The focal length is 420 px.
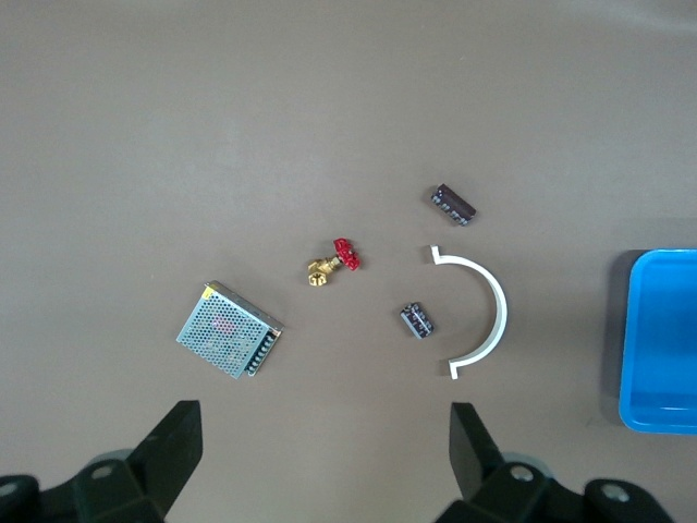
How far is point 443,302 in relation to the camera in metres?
0.63

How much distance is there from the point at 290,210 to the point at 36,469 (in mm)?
618

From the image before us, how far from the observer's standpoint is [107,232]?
0.65 meters

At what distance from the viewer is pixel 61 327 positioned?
674 millimetres

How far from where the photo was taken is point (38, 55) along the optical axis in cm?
62.2

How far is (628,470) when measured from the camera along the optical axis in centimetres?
64.1

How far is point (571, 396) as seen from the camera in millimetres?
633

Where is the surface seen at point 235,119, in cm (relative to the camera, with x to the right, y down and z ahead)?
(-17.0, -21.5, 61.5)

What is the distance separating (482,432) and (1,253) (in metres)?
0.81

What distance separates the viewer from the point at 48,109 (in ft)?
2.07

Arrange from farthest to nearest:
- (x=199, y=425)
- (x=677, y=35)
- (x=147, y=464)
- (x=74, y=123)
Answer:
(x=74, y=123)
(x=677, y=35)
(x=199, y=425)
(x=147, y=464)

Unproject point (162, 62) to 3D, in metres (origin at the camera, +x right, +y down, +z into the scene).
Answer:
(-0.276, -0.297, 0.611)

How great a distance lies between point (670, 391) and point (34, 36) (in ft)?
3.53

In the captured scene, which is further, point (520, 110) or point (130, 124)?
point (130, 124)

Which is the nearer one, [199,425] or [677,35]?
[199,425]

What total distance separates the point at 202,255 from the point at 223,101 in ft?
0.75

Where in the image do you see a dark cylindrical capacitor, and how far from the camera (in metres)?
(454, 203), 0.585 metres

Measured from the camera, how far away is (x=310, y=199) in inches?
24.49
